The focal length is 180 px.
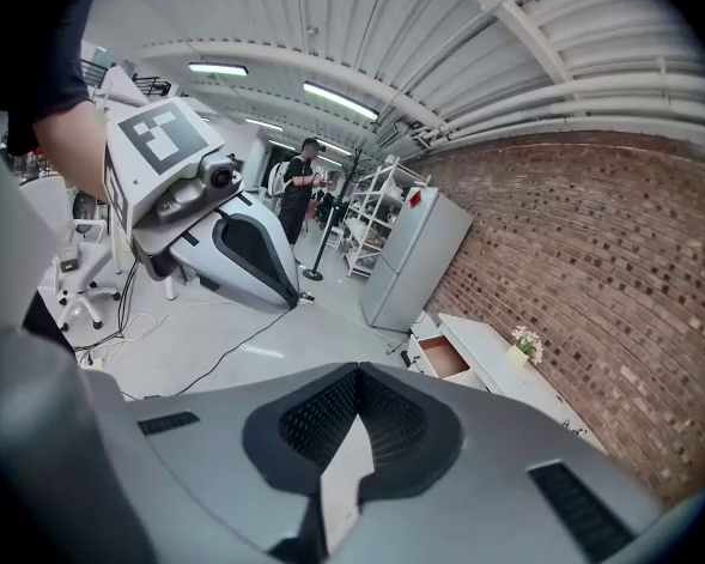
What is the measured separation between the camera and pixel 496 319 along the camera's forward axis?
1201 millimetres

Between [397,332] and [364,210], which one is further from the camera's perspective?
[364,210]

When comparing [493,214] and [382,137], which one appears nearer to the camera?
[493,214]

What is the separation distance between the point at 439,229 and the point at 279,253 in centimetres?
172.6

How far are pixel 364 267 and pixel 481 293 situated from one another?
2024 millimetres

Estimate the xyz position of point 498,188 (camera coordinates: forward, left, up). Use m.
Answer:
(1.374, -1.445, 0.922)

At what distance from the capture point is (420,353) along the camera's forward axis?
92.0 centimetres

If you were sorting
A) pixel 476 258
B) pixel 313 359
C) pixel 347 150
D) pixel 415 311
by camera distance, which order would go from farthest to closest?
1. pixel 347 150
2. pixel 415 311
3. pixel 476 258
4. pixel 313 359

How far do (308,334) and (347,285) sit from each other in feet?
4.20

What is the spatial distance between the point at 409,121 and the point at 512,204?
260.1cm

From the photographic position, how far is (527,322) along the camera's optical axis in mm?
953

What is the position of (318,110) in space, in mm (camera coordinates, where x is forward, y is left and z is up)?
(3287, 835, 4024)

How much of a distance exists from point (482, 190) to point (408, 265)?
1.19 m

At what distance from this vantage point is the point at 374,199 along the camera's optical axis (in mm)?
3337

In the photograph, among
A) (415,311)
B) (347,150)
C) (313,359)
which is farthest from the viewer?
(347,150)

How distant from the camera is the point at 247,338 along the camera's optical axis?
4.076 feet

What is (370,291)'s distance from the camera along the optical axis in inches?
84.17

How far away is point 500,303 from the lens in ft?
3.91

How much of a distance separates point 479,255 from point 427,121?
7.141 feet

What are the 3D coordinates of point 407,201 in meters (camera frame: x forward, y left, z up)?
(1.814, -0.592, 0.868)

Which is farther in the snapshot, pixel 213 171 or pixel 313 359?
pixel 313 359

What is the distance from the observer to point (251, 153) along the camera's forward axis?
15.538 ft

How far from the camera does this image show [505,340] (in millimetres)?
1055
